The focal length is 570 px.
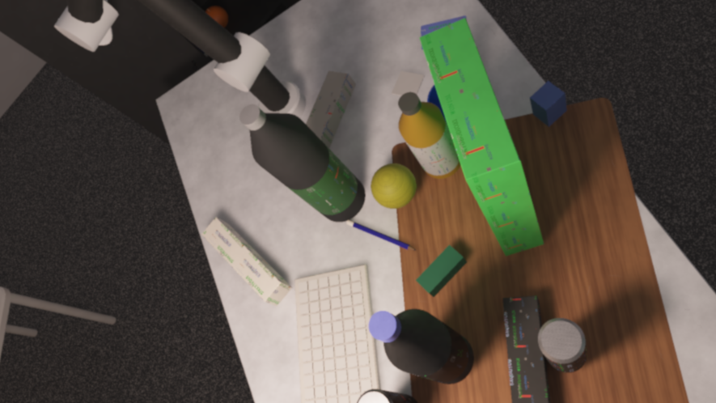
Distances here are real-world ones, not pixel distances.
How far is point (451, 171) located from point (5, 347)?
2108 mm

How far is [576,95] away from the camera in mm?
1742

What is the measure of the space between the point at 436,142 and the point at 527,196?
203 millimetres

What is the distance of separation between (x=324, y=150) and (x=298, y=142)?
70 millimetres

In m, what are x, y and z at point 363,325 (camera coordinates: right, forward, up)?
(0.009, 0.893, -0.194)

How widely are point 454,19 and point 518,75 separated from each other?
17.8 centimetres

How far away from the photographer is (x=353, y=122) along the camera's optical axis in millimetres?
1056

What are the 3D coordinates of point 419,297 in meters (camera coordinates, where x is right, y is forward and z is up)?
(0.096, 0.894, -0.150)

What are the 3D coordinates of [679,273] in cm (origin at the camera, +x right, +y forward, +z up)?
(43.5, 77.3, -9.8)

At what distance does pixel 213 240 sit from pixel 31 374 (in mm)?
1586

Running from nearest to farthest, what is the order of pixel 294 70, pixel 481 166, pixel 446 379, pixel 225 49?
pixel 481 166
pixel 446 379
pixel 225 49
pixel 294 70

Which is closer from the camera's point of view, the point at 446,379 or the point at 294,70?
the point at 446,379

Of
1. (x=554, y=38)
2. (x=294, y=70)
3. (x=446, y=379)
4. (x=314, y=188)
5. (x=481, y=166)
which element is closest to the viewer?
(x=481, y=166)

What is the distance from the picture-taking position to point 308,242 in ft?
3.285

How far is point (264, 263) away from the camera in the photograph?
99.3 centimetres

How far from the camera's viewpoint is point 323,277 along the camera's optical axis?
952mm

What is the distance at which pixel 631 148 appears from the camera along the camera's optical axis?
5.336ft

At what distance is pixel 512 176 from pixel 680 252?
0.333 m

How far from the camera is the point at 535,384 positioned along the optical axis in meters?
0.756

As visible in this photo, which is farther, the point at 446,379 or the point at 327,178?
the point at 327,178

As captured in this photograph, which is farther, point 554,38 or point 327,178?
point 554,38

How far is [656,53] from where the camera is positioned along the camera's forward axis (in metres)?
1.697

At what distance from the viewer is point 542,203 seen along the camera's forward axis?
2.870 feet
